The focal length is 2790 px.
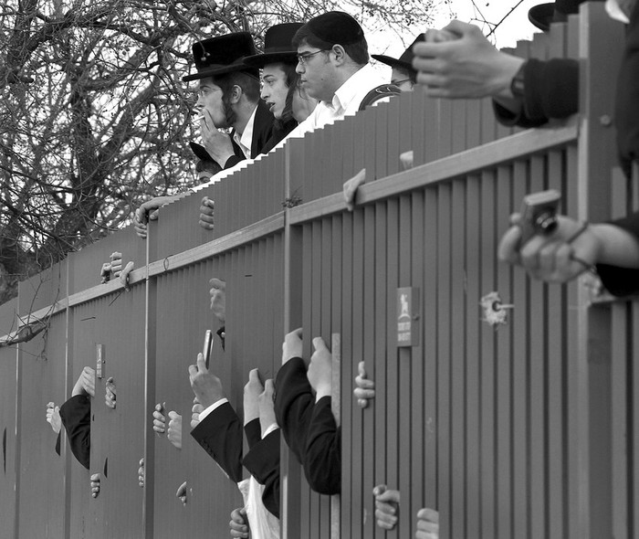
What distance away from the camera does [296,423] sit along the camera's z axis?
9.70 m

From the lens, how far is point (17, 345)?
25169 millimetres

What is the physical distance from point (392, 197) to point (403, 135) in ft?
0.80

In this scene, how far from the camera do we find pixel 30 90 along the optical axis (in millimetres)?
26175

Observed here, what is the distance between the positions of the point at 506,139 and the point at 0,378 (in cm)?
2221

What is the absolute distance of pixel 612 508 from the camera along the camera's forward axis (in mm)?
6060

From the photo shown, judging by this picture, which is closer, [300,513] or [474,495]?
[474,495]

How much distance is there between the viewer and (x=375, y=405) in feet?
29.2

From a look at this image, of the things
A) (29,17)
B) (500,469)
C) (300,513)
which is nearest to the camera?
(500,469)

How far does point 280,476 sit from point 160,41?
16.0 m

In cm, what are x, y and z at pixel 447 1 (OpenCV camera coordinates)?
(106, -221, 2303)

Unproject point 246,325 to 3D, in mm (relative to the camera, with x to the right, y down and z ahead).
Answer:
(-313, 239, 11864)

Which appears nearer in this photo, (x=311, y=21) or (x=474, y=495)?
(x=474, y=495)

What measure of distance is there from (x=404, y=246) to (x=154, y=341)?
22.4 ft

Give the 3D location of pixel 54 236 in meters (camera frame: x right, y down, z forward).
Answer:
(-2.28, -0.29, 24.01)

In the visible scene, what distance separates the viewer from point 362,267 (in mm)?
9223

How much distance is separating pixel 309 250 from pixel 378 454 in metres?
1.74

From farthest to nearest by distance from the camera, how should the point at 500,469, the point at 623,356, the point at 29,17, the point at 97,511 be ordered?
the point at 29,17 > the point at 97,511 > the point at 500,469 > the point at 623,356

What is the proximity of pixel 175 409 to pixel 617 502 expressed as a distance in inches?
317

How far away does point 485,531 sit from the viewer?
7.22 m

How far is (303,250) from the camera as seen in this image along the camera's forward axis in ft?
34.7

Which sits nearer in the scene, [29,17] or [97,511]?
[97,511]

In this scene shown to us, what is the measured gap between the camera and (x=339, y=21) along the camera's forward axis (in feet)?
41.0
